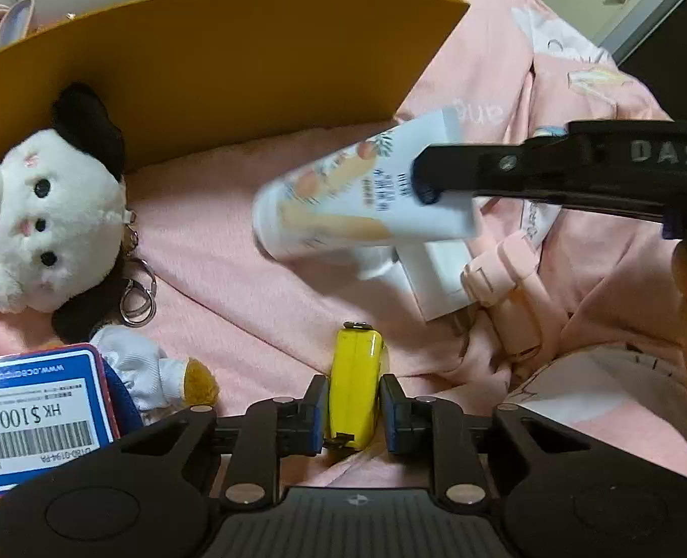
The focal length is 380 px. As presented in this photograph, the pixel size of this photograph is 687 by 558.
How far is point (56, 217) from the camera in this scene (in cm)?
11.6

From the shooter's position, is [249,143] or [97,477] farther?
[249,143]

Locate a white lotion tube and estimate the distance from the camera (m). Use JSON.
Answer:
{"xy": [350, 211], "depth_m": 0.176}

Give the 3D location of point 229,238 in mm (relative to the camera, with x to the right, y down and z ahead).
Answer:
(-65, -24, 205)

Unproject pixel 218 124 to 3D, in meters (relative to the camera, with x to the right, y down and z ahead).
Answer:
(-0.074, -0.091, 0.198)

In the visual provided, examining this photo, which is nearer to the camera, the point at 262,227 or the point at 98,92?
the point at 98,92

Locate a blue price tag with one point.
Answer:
(28, 421)

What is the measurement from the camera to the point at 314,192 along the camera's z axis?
0.186 metres

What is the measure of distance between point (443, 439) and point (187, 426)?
0.202 ft

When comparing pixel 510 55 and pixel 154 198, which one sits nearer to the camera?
pixel 154 198

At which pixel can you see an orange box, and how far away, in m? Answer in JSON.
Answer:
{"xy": [204, 60], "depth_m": 0.148}

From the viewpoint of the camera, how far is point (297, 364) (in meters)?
0.196

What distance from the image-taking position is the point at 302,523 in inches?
2.00

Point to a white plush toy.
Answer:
[43,220]

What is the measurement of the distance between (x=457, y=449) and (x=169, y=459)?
2.44 inches

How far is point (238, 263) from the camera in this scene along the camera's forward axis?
20.3 centimetres

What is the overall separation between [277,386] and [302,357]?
0.021m

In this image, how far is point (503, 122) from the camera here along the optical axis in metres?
0.299

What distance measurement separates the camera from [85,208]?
0.128 meters

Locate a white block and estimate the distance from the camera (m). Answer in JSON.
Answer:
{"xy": [440, 281], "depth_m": 0.212}

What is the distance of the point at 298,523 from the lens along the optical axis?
5.1 centimetres

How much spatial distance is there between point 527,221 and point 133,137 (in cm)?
29.0
